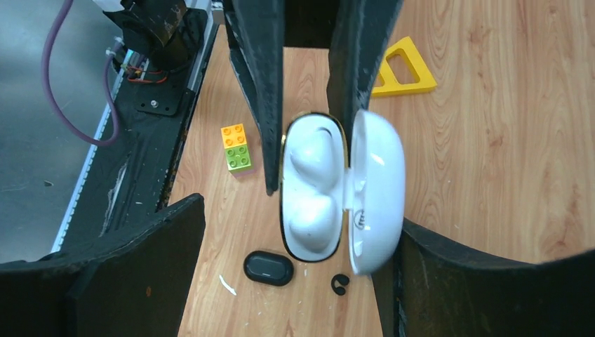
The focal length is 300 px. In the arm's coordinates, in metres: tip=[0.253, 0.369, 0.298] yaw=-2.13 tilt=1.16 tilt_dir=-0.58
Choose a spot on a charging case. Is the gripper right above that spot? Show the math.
Charging case: pixel (339, 193)
Where the gripper would land: (282, 203)
Offset right in the picture ≈ 0.020 m
Offset up in the picture ≈ -0.005 m, after correcting for the viewing angle (in raw pixels, the point is above the landing spot)
Picture right, in the arm's axes = (cos(yaw), sin(yaw)) = (cos(-2.13), sin(-2.13)) = (-0.531, -0.848)
Picture up, in the arm's axes = (-sin(yaw), cos(yaw)) = (0.848, -0.531)
Move = offset right * picture right + offset up * picture up = 0.020 * (-0.531, -0.848) + (-0.005) * (0.848, -0.531) = (-0.015, -0.014) m
Goal = tip + move = (0.253, 0.369) + (-0.015, -0.014) = (0.238, 0.355) m
Length of the move = sqrt((-0.015)^2 + (-0.014)^2) = 0.021 m
Lined up (within 0.02 m)? 0.021 >= 0.02, so no
